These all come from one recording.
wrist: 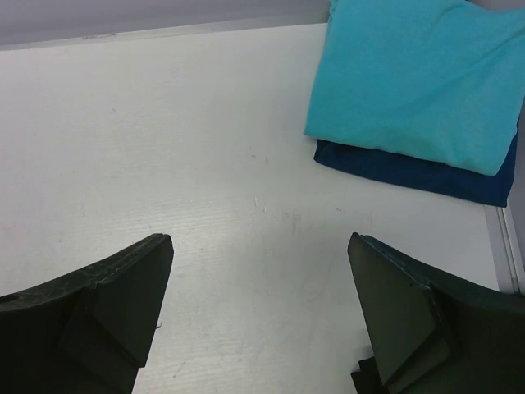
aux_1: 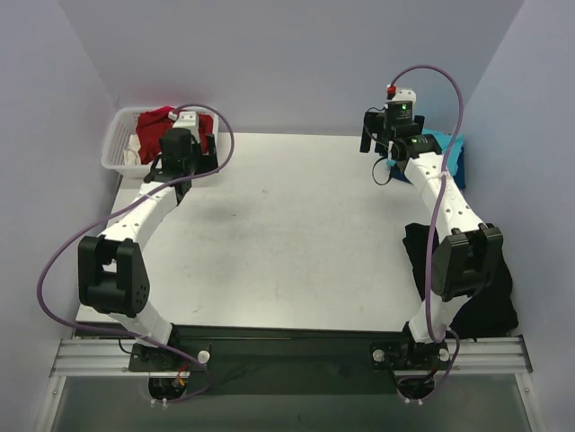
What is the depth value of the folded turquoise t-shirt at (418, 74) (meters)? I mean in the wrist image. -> 0.350 m
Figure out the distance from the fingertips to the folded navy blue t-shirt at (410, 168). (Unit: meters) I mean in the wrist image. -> 0.285 m
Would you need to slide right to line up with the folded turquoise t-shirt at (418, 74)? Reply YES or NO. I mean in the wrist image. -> YES
